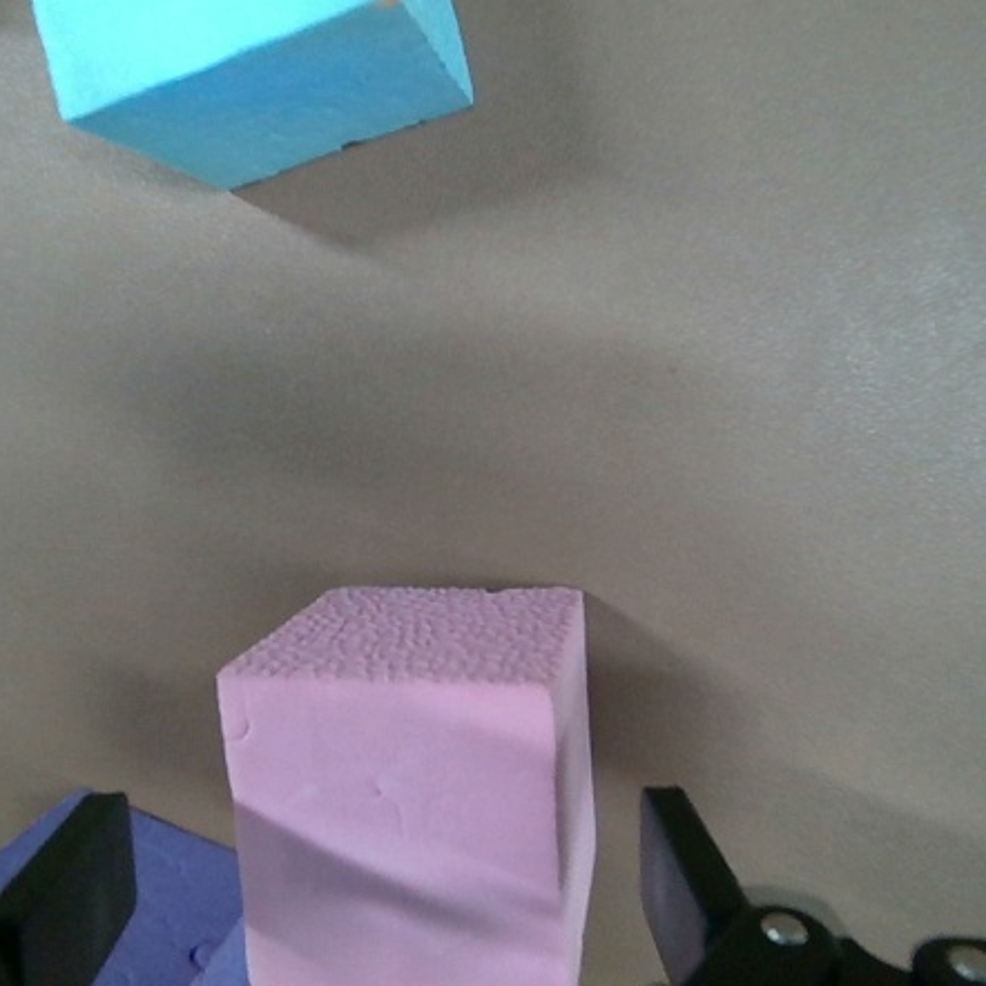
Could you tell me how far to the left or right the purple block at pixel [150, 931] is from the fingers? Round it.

That's 2 inches to the left.

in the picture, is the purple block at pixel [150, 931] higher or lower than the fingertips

In the picture, the purple block at pixel [150, 931] appears lower than the fingertips.

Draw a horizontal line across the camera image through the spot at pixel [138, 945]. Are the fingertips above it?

Yes.

